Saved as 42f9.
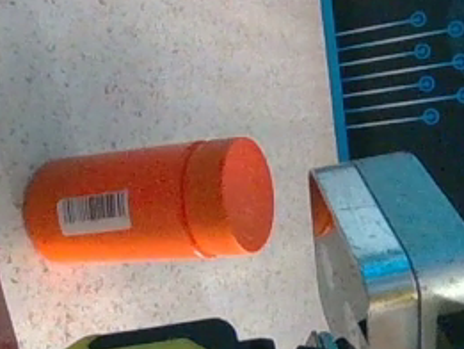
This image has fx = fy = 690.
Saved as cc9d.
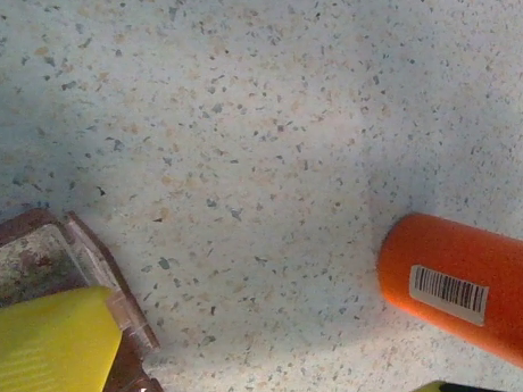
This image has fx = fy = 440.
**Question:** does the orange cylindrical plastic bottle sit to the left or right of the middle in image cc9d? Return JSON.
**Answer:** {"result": "right"}

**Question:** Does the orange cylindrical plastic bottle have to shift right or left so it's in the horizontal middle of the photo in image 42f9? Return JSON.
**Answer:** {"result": "right"}

